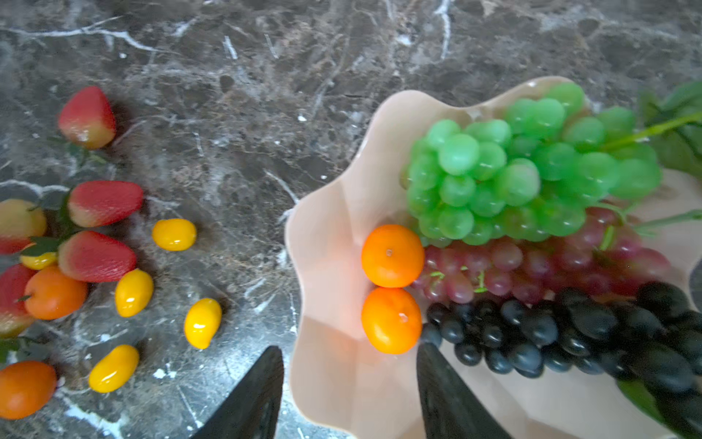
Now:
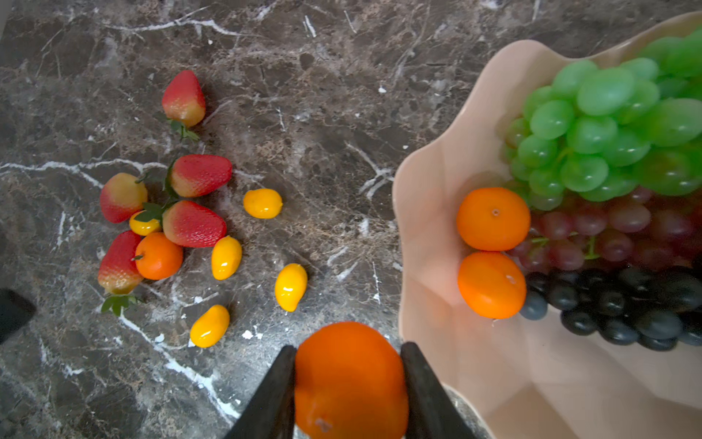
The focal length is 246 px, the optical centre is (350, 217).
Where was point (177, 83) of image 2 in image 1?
[77, 102]
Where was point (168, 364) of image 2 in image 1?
[69, 411]
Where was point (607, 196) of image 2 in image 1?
[482, 240]
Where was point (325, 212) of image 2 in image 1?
[243, 242]
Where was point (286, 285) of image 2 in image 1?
[197, 321]
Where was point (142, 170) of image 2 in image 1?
[41, 194]
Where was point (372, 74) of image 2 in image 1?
[292, 102]
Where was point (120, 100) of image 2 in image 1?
[15, 113]
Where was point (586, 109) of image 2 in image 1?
[445, 168]
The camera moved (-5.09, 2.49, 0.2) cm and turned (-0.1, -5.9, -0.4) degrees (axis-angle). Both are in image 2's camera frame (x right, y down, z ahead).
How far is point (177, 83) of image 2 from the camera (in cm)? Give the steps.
Match in image 1: (77, 102)
Lens distortion: small, but non-square pixels can throw off triangulation
Estimated depth ≈ 24.9 cm
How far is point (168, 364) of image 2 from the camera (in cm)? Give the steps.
Match in image 1: (69, 411)
Lens distortion: small, but non-square pixels can throw off triangulation
Estimated depth ≈ 25.0 cm
